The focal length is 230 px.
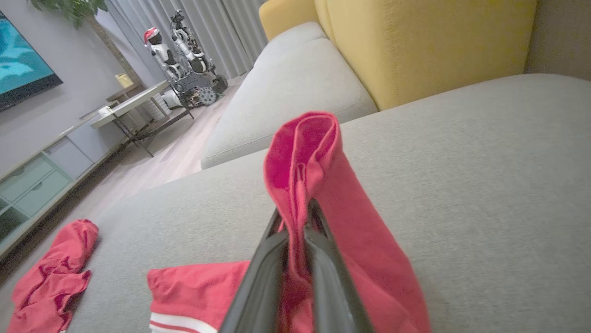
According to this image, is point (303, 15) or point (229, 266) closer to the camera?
point (229, 266)

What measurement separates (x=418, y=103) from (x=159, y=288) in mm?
497

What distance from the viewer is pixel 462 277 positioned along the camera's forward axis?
0.187 m

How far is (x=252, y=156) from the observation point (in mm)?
497

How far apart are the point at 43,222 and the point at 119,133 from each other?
1.054 m

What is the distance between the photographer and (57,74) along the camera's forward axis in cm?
222.3

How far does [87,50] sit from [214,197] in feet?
11.701

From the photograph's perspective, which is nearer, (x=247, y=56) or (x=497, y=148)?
(x=497, y=148)

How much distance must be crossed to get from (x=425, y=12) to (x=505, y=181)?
0.372 meters

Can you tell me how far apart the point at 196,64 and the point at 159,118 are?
1.034 m

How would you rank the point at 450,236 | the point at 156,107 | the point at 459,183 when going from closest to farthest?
the point at 450,236, the point at 459,183, the point at 156,107

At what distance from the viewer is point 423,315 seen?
15.8 cm

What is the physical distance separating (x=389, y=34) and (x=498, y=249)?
0.452 meters

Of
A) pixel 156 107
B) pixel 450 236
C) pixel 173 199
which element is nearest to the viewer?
pixel 450 236

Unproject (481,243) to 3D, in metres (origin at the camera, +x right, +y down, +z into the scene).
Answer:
(0.165, 0.052, 0.198)

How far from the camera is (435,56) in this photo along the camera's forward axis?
462mm

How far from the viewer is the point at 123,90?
2514 mm

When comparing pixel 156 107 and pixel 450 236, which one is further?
pixel 156 107

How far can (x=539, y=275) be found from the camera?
6.63 inches

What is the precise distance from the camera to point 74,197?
2112 mm

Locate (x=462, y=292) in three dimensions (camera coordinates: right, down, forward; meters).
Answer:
(0.134, 0.087, 0.180)

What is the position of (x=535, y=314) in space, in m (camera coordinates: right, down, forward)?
(0.175, 0.094, 0.156)

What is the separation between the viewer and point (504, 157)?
0.824ft
